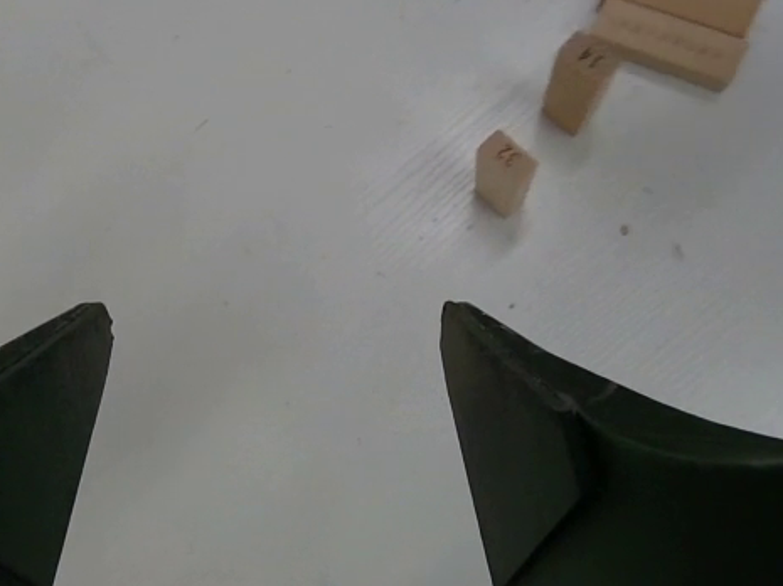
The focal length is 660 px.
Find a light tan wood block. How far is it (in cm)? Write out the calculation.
Pixel: (655, 41)
Edge pixels: (596, 20), (738, 68)
Size in the image = √((738 − 596)² + (68 − 20)²) = 150 px
Physical size ≈ 7.4 cm
Depth = focal length × physical size / size in the image = 660 × 7.4 / 150 = 32.6 cm
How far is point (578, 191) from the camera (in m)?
0.355
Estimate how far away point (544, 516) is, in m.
0.086
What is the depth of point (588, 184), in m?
0.355
